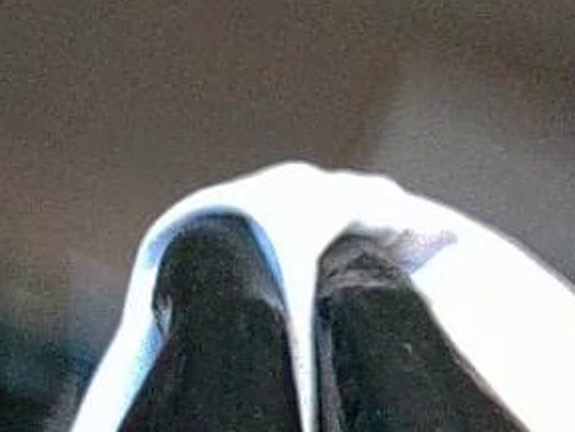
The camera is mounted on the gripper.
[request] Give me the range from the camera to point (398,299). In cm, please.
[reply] 7.6 centimetres.
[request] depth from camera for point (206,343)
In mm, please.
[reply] 68 millimetres.
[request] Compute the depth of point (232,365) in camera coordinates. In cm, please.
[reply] 6.6 centimetres.
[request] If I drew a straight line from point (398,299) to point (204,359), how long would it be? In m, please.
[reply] 0.020 metres.
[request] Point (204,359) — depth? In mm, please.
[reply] 67 millimetres.
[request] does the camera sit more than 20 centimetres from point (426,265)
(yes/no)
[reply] No.
